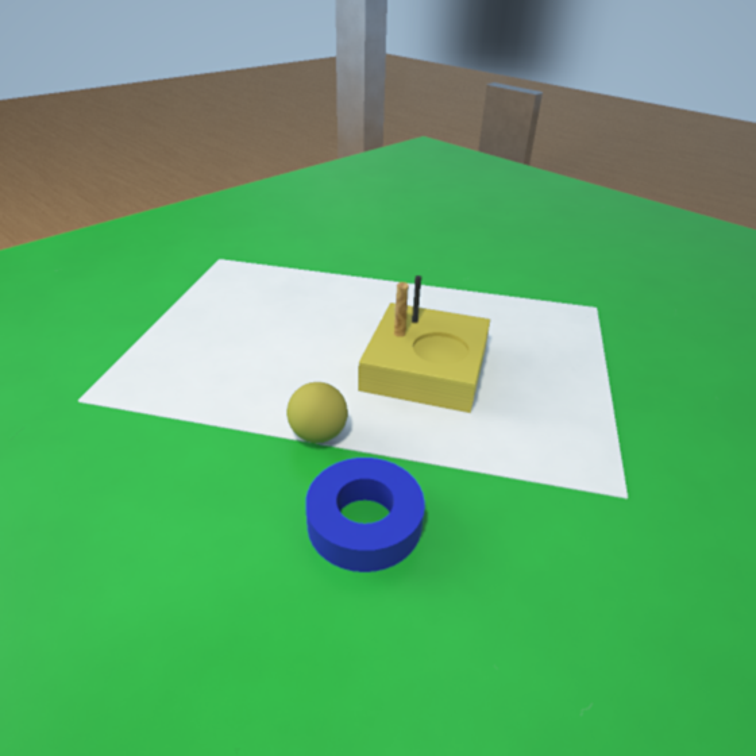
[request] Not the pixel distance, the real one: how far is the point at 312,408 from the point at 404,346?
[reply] 10.1 cm
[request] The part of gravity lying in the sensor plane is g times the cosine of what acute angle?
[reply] 37 deg
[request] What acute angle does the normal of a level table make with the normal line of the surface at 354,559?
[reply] 90 deg
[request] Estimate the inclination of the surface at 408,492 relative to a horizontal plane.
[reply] 0 deg
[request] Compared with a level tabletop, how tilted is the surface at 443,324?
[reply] 0 deg
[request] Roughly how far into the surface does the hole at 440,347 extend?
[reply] 0.4 cm
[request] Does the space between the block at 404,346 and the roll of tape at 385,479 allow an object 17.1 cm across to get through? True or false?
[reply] false
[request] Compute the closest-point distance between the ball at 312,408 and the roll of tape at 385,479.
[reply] 2.5 cm
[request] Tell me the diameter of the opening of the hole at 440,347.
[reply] 4.2 cm
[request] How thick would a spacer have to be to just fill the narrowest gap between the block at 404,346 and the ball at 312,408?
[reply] 3.4 cm
